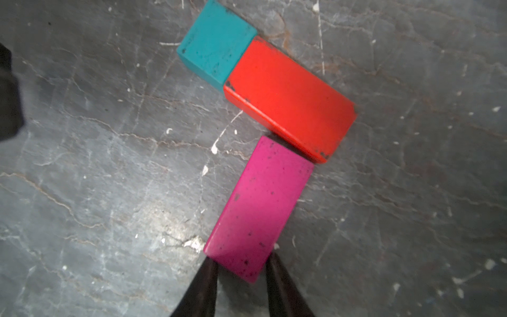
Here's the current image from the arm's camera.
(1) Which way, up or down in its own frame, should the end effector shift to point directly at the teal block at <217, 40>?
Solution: up
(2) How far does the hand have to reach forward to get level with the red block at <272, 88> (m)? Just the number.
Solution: 0.025
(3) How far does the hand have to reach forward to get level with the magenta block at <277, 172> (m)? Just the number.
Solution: 0.009
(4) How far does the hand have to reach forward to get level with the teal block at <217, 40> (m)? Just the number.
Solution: 0.037
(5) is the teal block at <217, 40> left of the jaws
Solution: yes
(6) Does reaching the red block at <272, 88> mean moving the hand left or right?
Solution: right
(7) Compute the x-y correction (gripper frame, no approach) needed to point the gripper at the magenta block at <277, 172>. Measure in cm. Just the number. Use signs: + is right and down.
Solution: (1.5, -4.6)
